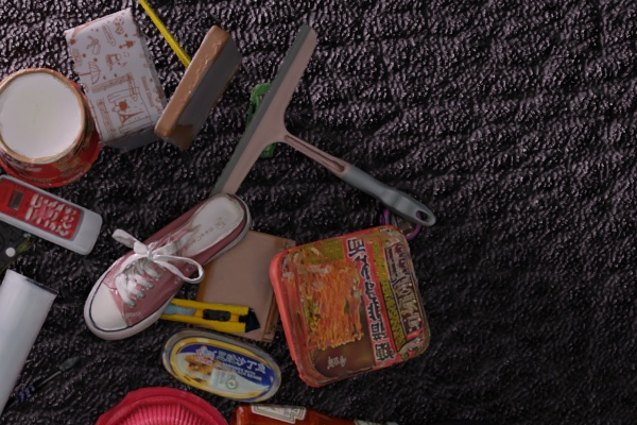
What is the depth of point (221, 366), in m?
1.157
